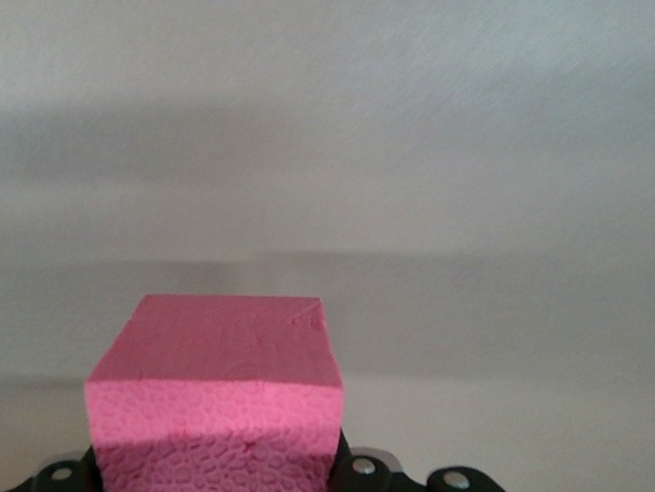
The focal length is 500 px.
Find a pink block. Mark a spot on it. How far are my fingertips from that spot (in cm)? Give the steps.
Where the fingertips would meet: at (225, 420), depth ≈ 16.4 cm
Pink block: at (213, 394), depth ≈ 10.9 cm
Ahead = object depth − fingertip depth = 10.9 − 16.4 = -5.5 cm
Right of the fingertips ≈ 0.1 cm
Down from the fingertips ≈ -2.6 cm
Straight-line distance = √(ahead² + right² + down²) = √((-5.5)² + 0.1² + (-2.6)²) = 6.1 cm
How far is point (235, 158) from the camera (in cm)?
21.5
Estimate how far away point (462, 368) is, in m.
0.237
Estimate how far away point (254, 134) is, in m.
0.212
